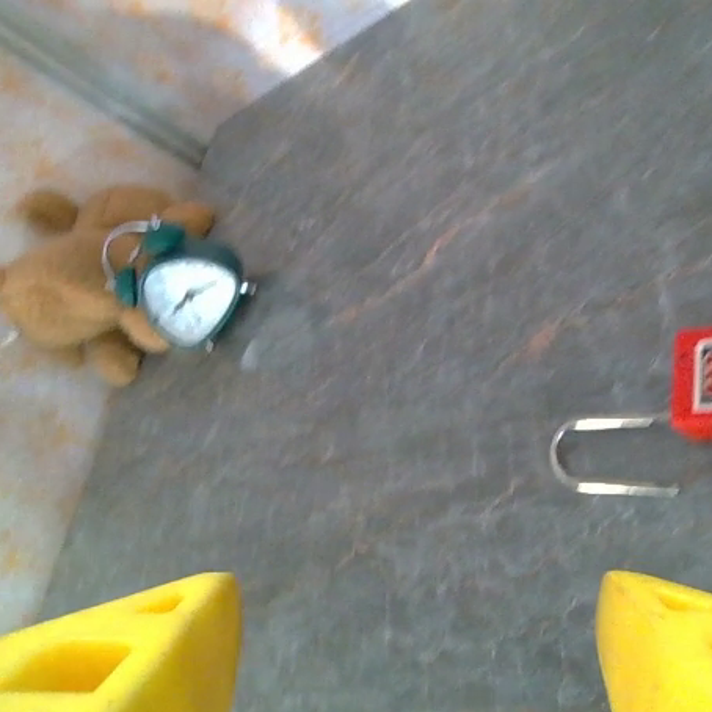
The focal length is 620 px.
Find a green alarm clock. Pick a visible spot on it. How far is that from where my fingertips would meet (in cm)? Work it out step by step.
Where the fingertips would meet: pixel (419, 601), depth ≈ 9.3 cm
Green alarm clock: pixel (193, 286), depth ≈ 50.7 cm
Forward = object depth - fingertip depth = 50.7 - 9.3 = 41.4 cm
Right of the fingertips ≈ -18.6 cm
Down from the fingertips ≈ -10.6 cm
Straight-line distance = √(forward² + right² + down²) = √(41.4² + (-18.6)² + (-10.6)²) = 46.6 cm
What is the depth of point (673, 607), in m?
0.078
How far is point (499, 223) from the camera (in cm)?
35.5
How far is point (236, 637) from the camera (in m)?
0.093
